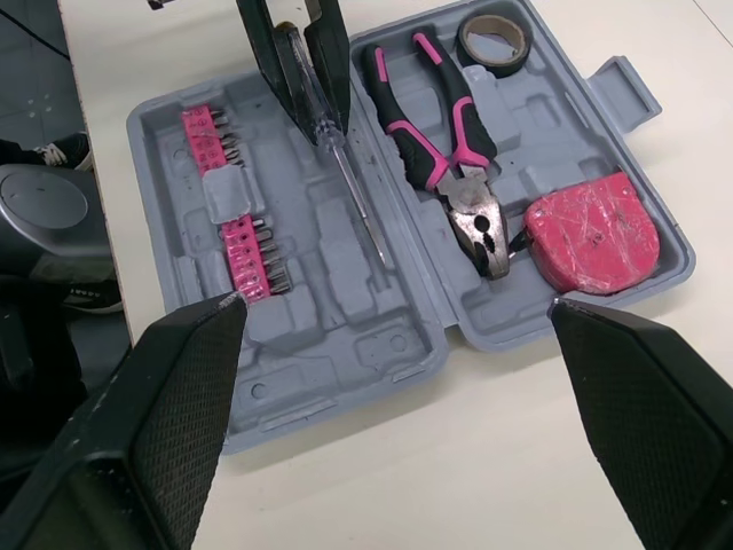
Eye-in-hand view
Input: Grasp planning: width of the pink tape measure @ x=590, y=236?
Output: Maybe 5.8cm.
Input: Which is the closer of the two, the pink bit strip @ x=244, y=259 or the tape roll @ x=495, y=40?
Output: The pink bit strip is nearer.
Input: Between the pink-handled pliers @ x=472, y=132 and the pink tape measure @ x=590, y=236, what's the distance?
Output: approx 7.8cm
